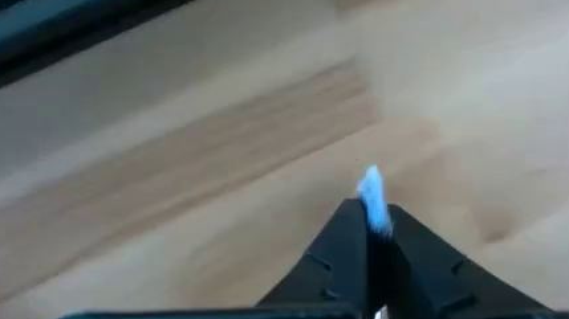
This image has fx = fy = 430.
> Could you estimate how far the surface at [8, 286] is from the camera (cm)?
It's about 13.0 cm away.
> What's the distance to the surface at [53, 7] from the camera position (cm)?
Roughly 12.1 cm.
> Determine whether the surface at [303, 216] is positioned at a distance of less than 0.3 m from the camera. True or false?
True
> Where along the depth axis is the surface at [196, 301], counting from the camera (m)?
The surface at [196, 301] sits about 0.125 m away.
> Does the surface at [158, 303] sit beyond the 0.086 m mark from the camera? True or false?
True
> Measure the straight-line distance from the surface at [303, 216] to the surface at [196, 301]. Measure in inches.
About 1.5 in.
